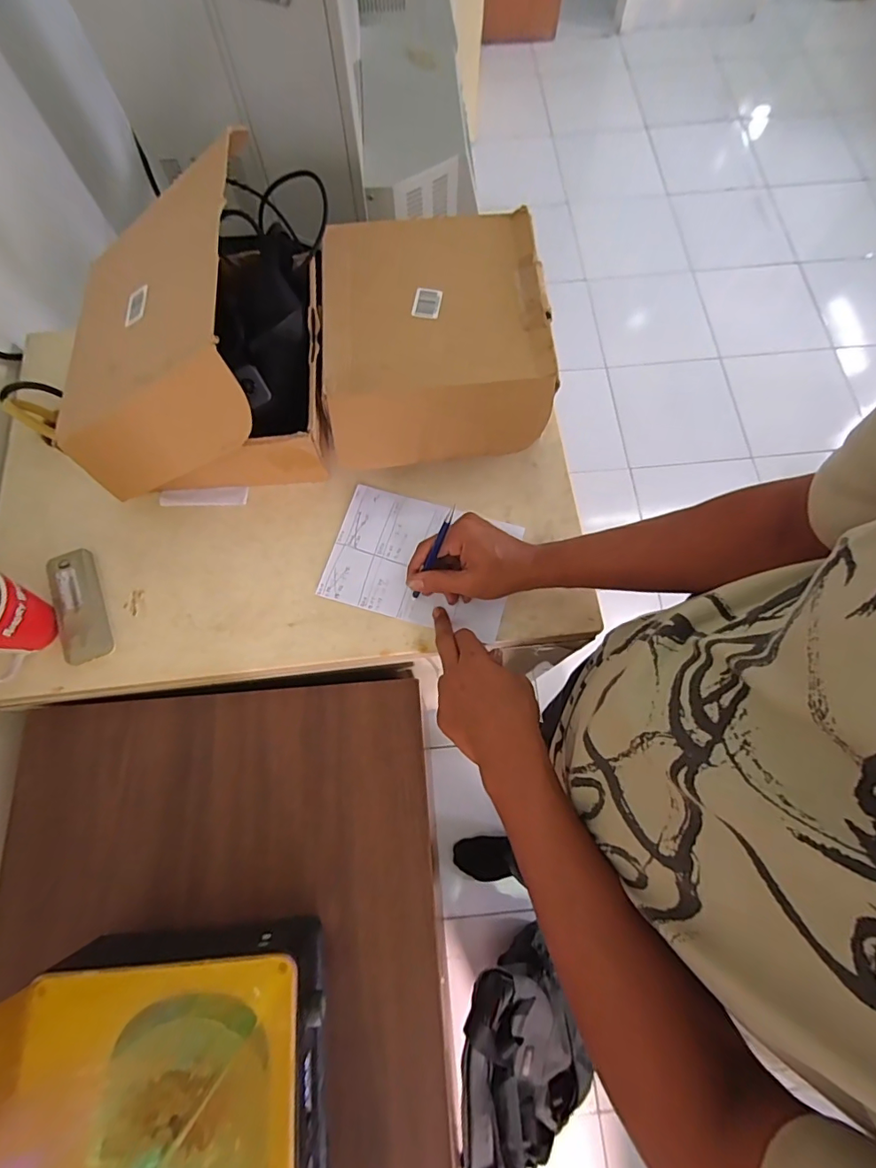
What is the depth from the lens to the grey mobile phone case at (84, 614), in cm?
55.3
